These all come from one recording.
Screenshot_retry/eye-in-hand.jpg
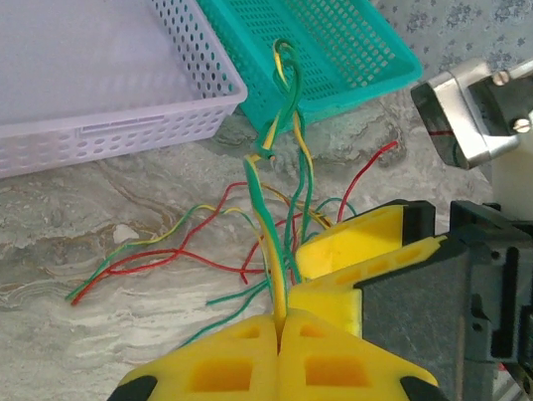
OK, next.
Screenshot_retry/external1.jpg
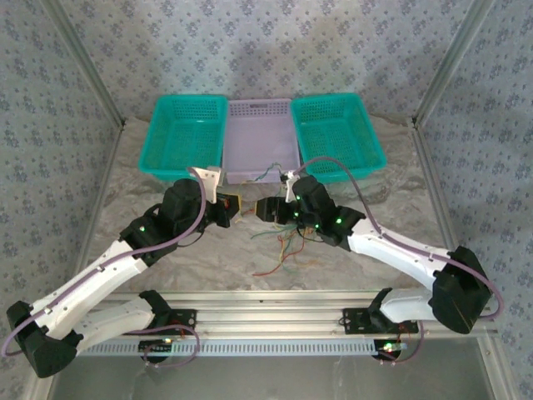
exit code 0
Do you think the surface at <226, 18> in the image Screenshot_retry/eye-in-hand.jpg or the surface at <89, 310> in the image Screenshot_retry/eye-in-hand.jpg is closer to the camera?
surface at <89, 310> in the image Screenshot_retry/eye-in-hand.jpg

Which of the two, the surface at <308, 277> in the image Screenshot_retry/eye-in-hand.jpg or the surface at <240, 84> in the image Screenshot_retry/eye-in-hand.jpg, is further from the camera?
surface at <240, 84> in the image Screenshot_retry/eye-in-hand.jpg

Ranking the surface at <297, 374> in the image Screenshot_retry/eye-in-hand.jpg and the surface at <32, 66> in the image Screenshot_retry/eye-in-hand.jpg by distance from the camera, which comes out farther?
surface at <32, 66> in the image Screenshot_retry/eye-in-hand.jpg

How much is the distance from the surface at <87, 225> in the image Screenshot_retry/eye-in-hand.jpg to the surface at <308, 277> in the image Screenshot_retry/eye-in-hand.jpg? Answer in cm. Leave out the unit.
22.4

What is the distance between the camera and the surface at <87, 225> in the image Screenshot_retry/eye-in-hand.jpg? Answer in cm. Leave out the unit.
34.4

